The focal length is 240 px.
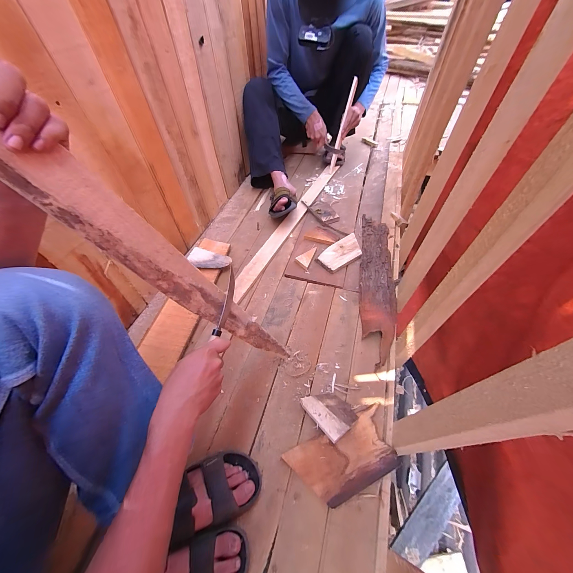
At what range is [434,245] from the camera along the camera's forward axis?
577 millimetres

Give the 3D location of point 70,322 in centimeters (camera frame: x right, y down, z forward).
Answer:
(-23.6, 4.0, 26.4)

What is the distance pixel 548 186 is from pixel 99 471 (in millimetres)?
631

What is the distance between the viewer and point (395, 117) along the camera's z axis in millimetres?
1662

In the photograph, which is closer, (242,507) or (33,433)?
(33,433)

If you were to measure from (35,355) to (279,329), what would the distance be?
507mm

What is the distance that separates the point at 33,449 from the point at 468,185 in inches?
30.04

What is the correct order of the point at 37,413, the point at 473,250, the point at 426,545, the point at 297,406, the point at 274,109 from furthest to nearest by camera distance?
1. the point at 274,109
2. the point at 426,545
3. the point at 297,406
4. the point at 473,250
5. the point at 37,413

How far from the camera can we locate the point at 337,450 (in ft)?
1.633

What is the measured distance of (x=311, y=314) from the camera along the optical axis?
2.354 feet

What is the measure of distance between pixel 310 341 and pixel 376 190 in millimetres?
800

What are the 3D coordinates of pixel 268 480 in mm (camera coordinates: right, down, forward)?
(-36, 394, 491)

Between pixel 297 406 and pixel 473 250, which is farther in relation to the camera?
pixel 297 406

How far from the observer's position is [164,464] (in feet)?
0.923

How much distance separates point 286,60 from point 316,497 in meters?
1.461

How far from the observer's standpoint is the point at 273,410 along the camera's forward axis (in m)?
0.566

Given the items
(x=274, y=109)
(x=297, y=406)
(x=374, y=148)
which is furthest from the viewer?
(x=374, y=148)

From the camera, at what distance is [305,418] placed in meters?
0.551

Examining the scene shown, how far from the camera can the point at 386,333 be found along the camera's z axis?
63.2 centimetres

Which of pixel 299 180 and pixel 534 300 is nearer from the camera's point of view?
pixel 534 300

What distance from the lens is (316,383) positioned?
0.595 m

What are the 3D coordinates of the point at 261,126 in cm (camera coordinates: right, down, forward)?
(-10.8, -70.0, 105.8)

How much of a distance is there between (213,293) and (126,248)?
0.482 ft
